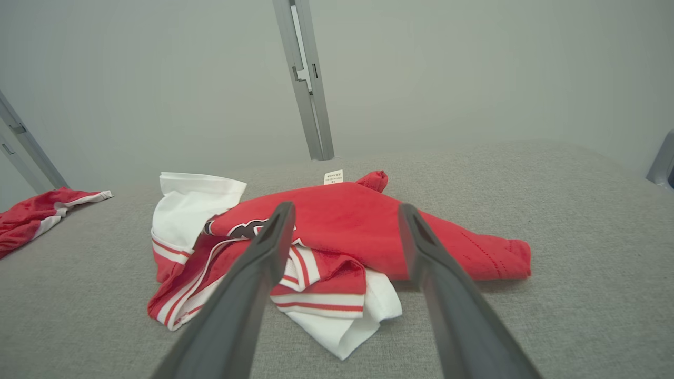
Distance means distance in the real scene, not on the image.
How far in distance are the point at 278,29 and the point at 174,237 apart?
1.855ft

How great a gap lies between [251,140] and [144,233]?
485 millimetres

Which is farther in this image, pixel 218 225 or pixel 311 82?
pixel 311 82

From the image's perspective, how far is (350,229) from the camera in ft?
0.740

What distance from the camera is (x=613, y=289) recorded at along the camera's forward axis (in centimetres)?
19.3

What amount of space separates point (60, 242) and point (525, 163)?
27.12 inches

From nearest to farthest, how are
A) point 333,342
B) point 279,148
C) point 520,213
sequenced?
point 333,342 → point 520,213 → point 279,148

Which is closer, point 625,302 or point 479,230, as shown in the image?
point 625,302

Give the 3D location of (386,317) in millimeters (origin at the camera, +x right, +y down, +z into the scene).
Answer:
(34, 89, 179)

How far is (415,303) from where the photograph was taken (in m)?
0.207

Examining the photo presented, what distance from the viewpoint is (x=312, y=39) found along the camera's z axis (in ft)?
2.074

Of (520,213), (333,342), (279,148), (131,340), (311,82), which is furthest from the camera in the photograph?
(279,148)

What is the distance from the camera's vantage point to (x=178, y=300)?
0.227 m

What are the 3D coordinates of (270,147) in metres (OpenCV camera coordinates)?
(-0.202, -0.124, 0.790)

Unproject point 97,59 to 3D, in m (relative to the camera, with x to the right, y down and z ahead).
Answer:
(-0.670, -0.360, 0.696)

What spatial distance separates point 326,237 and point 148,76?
31.41 inches

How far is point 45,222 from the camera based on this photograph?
0.407m

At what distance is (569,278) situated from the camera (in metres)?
0.205

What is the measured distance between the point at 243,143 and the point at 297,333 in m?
0.691

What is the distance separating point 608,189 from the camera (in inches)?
11.60

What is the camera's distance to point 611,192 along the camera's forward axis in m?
0.289

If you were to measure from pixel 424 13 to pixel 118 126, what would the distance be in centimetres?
93.1

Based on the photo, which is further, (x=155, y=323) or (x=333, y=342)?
(x=155, y=323)
